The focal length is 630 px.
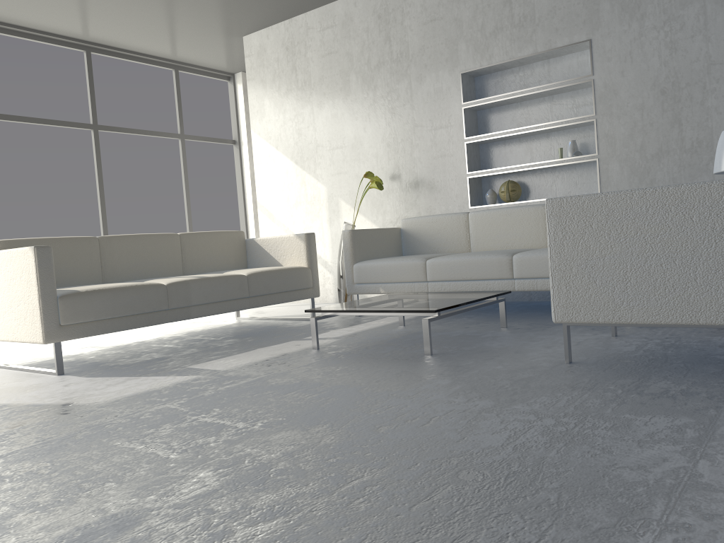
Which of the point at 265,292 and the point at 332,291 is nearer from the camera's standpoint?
the point at 265,292

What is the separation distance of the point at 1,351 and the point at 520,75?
3.90 m

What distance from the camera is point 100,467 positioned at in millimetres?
1503

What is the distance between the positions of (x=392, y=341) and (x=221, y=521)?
198cm

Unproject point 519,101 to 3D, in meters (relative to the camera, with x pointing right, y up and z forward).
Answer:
(1.13, 1.22, 4.49)

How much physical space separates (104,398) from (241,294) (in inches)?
57.8

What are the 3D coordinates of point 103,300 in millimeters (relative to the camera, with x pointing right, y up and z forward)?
(-1233, -140, 2993)

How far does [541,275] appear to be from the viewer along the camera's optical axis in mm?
3426

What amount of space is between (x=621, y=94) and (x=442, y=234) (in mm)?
1451

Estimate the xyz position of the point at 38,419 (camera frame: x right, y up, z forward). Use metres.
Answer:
(-1.05, -0.48, 2.03)

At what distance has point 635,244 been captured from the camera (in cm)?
202

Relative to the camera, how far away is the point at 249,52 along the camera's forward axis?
580 cm

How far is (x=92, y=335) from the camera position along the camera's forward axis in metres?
2.96

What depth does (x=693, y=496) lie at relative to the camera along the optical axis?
110cm

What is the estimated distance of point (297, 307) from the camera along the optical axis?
5233 mm

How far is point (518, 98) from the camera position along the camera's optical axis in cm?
439

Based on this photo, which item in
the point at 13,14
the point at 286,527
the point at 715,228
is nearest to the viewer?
the point at 286,527

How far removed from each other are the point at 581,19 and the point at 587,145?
804 millimetres

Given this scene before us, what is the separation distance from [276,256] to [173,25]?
8.22ft

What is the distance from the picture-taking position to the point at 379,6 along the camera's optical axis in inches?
193

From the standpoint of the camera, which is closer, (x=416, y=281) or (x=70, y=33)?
(x=416, y=281)

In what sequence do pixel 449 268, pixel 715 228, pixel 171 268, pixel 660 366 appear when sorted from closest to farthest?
pixel 715 228 < pixel 660 366 < pixel 449 268 < pixel 171 268
